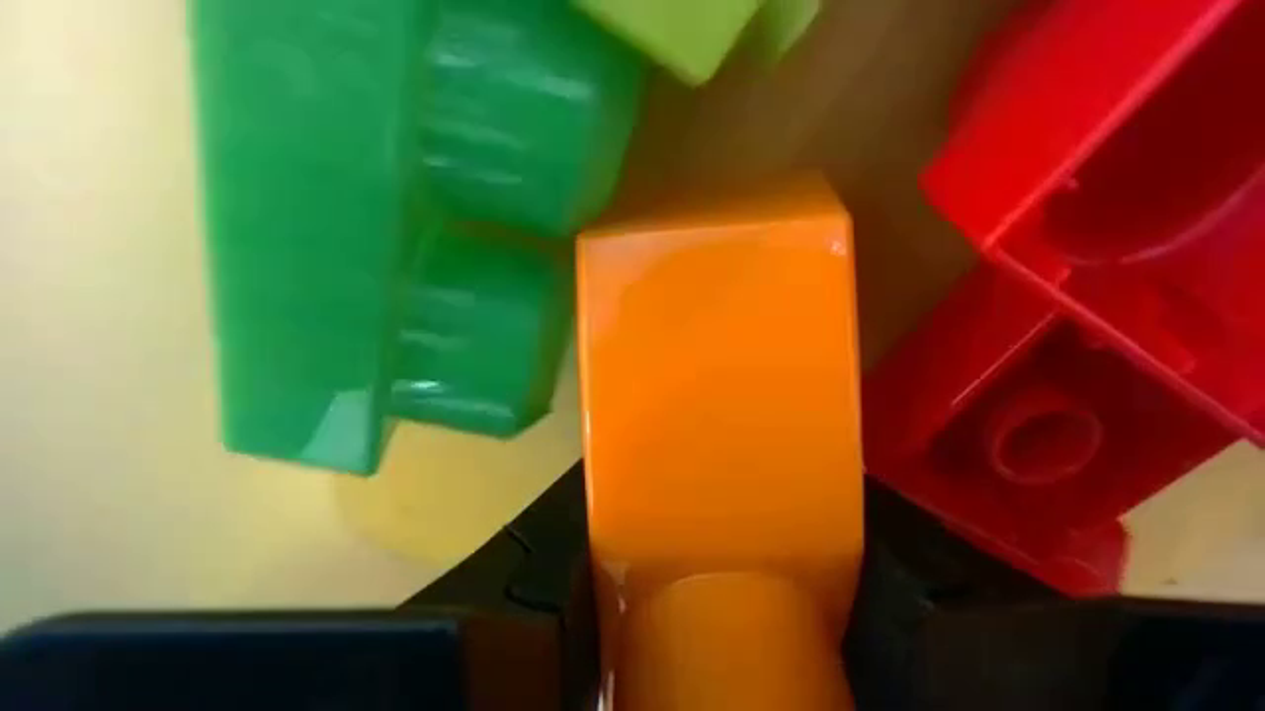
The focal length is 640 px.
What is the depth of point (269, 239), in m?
0.07
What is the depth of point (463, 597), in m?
0.06
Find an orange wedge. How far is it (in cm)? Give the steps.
Location: (722, 427)
Endpoints: (583, 455), (861, 444)
Size in pixels = sqrt((861 - 583)^2 + (455 - 444)^2) = 278 px
Actual size ≈ 3.1 cm
Depth = focal length * actual size / size in pixels = 640 * 3.1 / 278 = 7.1 cm
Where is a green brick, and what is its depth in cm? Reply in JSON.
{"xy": [386, 218], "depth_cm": 6.5}
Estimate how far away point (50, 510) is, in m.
0.15
